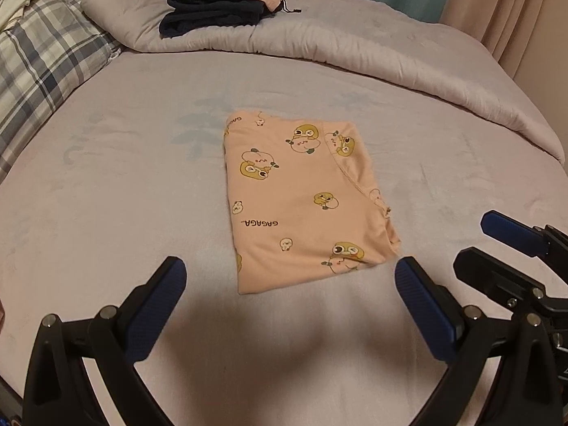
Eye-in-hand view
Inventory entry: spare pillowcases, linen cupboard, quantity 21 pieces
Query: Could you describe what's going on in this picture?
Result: A piece of peach fabric with cartoon characters printed on it lies folded on a pale bed. Black gripper fingers with dark blue pads reach in from the bottom and right edges. A plaid item, a rumpled quilt and some dark cloth can be seen towards the back.
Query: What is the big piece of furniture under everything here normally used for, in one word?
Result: Sleeping
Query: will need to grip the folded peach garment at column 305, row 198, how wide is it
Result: 12.9 centimeters.
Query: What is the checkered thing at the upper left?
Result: A plaid pillow or cushion
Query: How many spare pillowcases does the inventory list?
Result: The inventory lists 21 spare pillowcases.
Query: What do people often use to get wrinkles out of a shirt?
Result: A clothes iron
